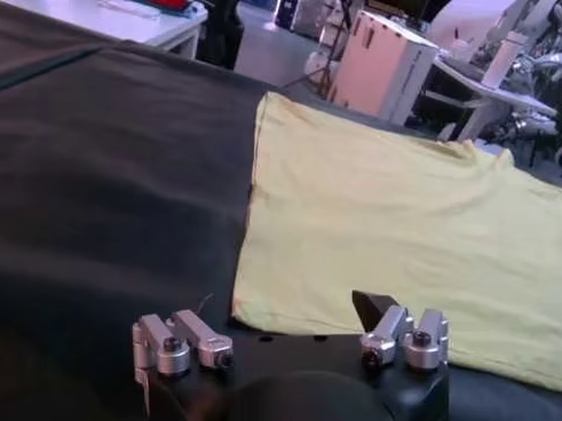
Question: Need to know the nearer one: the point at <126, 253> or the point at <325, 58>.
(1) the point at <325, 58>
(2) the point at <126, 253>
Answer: 2

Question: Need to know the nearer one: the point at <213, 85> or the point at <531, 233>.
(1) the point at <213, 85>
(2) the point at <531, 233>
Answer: 2

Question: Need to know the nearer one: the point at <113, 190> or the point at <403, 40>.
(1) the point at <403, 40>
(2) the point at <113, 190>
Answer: 2

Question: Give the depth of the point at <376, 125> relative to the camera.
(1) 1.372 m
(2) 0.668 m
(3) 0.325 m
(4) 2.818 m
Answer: 2

